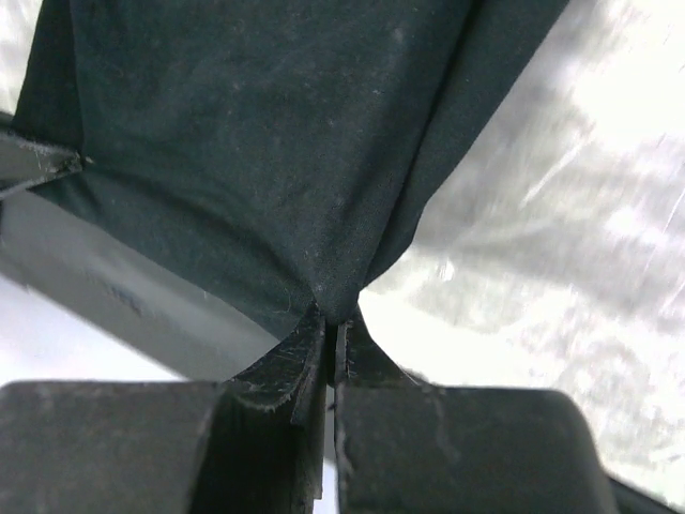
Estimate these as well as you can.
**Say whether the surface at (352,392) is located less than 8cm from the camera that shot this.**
Yes.

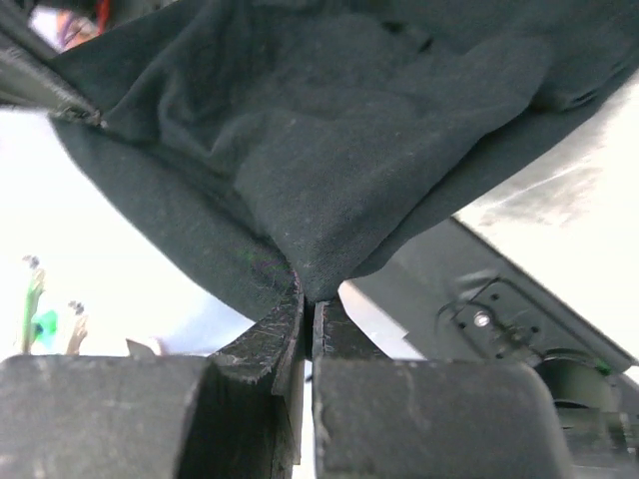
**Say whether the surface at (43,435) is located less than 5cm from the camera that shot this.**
Yes.

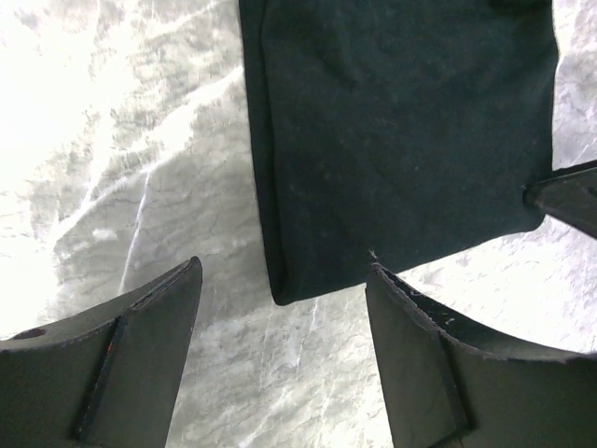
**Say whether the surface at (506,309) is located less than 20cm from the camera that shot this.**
No.

